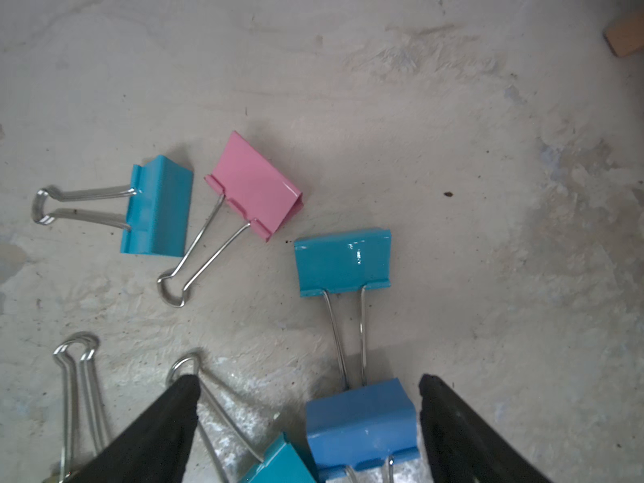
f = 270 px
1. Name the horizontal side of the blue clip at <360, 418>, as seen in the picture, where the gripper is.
left
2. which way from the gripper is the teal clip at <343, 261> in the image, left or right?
right
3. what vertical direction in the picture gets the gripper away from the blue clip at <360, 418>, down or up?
up
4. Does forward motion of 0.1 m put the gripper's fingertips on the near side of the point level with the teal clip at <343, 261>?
no
